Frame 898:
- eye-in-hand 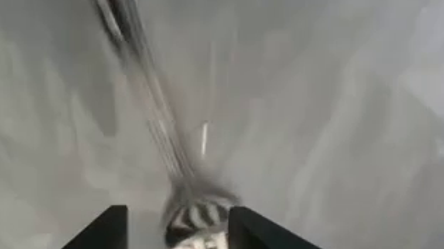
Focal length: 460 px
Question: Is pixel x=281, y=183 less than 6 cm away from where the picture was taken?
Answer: No

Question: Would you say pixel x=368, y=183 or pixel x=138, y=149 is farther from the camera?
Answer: Pixel x=368, y=183

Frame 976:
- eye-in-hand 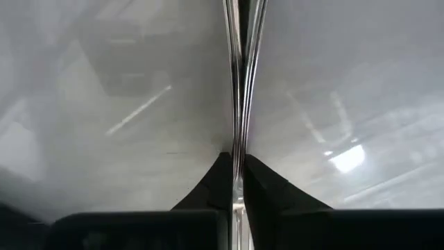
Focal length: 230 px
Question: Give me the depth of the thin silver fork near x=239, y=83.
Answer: ~8.5 cm

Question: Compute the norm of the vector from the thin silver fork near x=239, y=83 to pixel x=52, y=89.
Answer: ~6.7 cm

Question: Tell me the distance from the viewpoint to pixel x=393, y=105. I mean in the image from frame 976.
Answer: ~9.4 cm

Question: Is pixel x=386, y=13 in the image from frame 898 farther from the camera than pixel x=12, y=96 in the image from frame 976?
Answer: Yes

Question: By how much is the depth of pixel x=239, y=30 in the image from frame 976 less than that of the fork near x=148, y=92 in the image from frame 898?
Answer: 3.4 cm

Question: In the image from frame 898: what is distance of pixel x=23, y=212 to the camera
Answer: ~12.2 cm

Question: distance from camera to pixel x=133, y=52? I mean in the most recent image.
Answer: ~7.5 cm

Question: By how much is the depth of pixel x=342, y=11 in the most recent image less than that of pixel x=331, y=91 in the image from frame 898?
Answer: 4.8 cm

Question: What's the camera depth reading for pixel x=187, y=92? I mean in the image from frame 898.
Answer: ~11.0 cm

